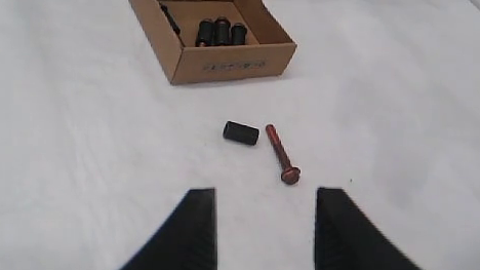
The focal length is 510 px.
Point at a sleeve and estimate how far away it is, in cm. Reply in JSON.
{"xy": [241, 133], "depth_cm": 49.6}
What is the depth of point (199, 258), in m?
0.093
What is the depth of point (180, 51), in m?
0.497
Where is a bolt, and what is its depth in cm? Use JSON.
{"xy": [279, 153], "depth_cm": 50.3}
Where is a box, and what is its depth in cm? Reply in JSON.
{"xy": [235, 62], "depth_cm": 54.2}
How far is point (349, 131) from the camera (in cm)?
57.5
